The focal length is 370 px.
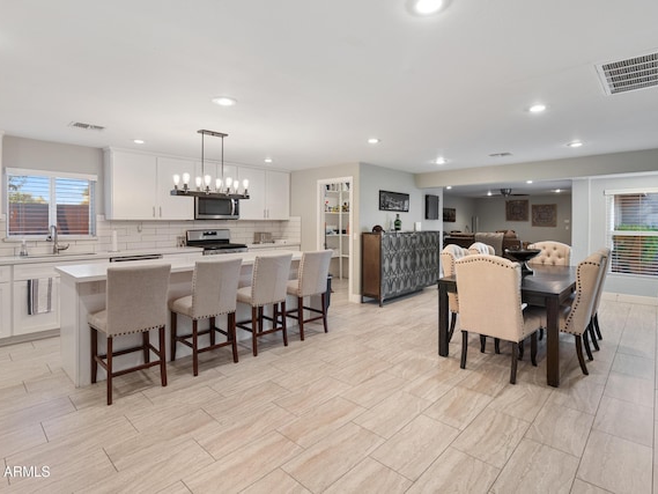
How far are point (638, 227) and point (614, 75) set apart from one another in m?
4.56

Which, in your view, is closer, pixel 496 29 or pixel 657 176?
pixel 496 29

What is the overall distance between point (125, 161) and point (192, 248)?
4.87ft

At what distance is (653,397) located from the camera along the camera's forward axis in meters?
2.70

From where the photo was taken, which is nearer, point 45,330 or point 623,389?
point 623,389

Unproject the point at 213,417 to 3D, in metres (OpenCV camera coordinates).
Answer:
(-0.78, 1.15, 2.50)

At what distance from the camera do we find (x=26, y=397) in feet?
9.19

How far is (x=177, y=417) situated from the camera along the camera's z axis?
251 centimetres

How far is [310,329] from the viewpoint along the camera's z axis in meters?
4.57

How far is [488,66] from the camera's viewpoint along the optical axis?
2380mm

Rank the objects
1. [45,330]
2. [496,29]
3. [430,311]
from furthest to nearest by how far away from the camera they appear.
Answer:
[430,311] → [45,330] → [496,29]

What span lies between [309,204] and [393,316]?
276 centimetres

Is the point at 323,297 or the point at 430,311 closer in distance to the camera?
the point at 323,297

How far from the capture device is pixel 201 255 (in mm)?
5572

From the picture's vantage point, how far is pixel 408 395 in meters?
2.79

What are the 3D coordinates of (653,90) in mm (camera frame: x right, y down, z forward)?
(2492, -1196, 2751)

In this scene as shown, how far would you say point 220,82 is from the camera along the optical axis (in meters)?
2.73

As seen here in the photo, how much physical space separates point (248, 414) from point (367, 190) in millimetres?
4345

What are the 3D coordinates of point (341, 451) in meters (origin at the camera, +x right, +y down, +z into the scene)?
(0.07, 1.18, 2.11)

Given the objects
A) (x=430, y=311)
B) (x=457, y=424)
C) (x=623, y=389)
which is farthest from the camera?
(x=430, y=311)

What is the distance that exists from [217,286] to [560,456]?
2.69m

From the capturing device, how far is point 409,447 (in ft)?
7.02

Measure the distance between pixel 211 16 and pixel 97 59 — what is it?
3.27 ft
